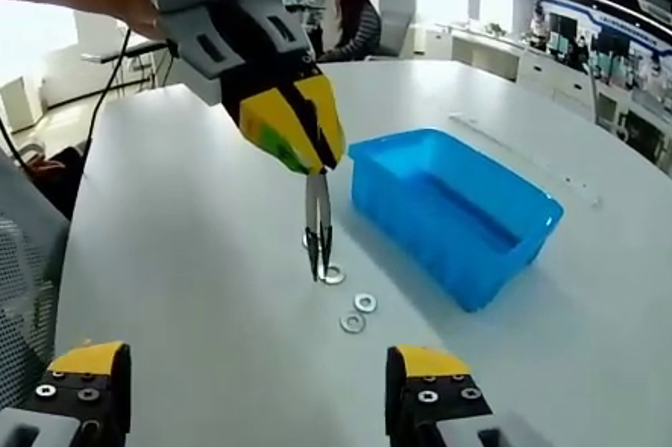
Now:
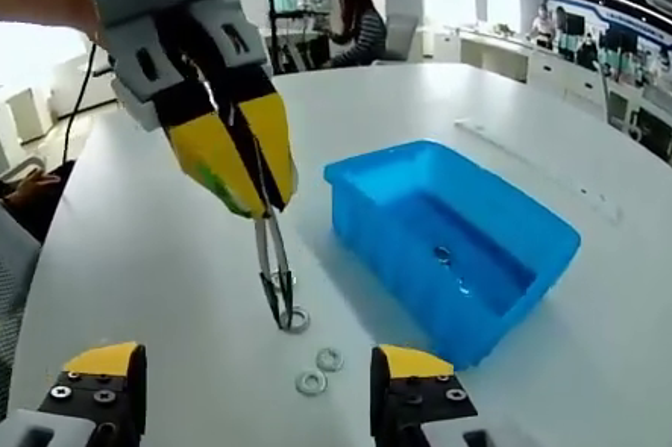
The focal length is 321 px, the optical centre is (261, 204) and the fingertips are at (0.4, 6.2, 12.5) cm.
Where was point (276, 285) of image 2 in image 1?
[318, 238]
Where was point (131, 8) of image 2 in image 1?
out of view
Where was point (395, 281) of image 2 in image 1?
[408, 242]
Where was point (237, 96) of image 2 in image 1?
[291, 76]
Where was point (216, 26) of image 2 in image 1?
[263, 17]
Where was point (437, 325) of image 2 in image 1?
[447, 277]
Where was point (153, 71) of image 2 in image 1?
[217, 54]
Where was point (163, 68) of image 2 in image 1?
[224, 52]
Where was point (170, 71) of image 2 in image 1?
[231, 54]
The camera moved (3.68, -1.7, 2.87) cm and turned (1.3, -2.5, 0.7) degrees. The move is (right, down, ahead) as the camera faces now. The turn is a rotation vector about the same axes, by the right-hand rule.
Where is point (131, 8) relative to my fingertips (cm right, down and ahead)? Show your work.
In image 1: out of view, so can't triangulate
Depth by eye ≈ 13.4 cm
Right of the camera ≈ -6.8 cm
Down from the camera ≈ -10.2 cm
Offset = (right, down, depth) - fingertips = (-6.8, -10.2, 13.4) - (0.4, 6.2, 12.5) = (-7.2, -16.4, 0.9) cm
Between the fingers? no
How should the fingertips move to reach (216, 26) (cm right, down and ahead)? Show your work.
In image 1: (263, 17)
Lens distortion: too large to triangulate
Depth by eye ≈ 14.7 cm
Right of the camera ≈ -2.3 cm
Down from the camera ≈ -9.3 cm
Offset = (right, down, depth) - fingertips = (-2.3, -9.3, 14.7) - (0.4, 6.2, 12.5) = (-2.7, -15.5, 2.2) cm
Between the fingers? no
